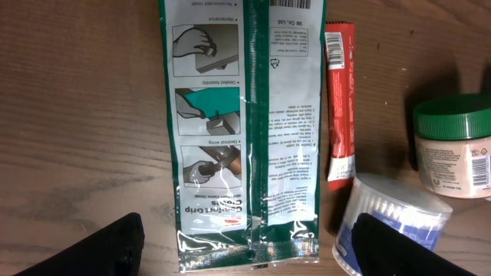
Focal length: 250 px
In image pixel coordinates, with x growing rightward, does the red wrapper have a larger x value than the green-and-white package?
Yes
Reading the image from its left edge, does the green-and-white package come later than the red wrapper?
No
